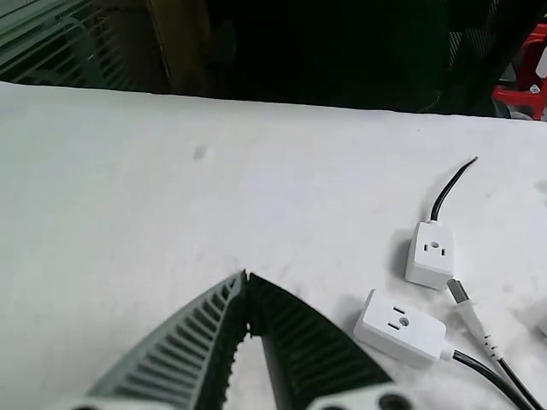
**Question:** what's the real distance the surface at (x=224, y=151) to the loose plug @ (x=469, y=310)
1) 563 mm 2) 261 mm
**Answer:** 2) 261 mm

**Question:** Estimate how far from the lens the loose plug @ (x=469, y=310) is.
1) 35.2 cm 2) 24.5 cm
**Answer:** 2) 24.5 cm

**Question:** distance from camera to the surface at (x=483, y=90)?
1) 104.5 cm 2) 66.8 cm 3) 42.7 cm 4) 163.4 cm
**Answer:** 2) 66.8 cm

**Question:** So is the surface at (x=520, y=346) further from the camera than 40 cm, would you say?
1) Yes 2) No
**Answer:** 2) No

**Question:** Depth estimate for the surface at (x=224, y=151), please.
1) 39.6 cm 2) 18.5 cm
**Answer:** 1) 39.6 cm

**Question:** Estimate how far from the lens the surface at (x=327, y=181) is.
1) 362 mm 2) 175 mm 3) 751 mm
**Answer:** 1) 362 mm

